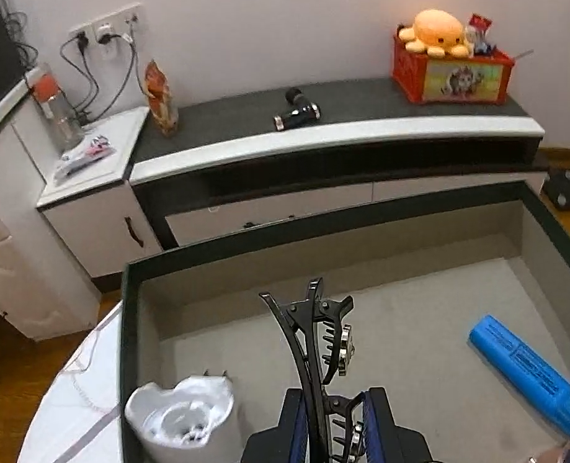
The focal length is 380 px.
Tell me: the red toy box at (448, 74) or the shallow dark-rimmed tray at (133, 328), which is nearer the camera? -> the shallow dark-rimmed tray
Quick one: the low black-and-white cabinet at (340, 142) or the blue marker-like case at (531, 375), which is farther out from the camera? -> the low black-and-white cabinet
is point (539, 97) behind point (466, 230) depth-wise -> yes
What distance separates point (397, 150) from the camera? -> ~98.0 cm
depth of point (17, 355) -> ~110.9 cm
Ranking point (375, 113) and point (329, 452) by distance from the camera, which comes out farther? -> point (375, 113)
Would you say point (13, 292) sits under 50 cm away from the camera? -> no
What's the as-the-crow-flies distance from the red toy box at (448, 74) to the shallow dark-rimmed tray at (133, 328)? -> ~107.1 cm
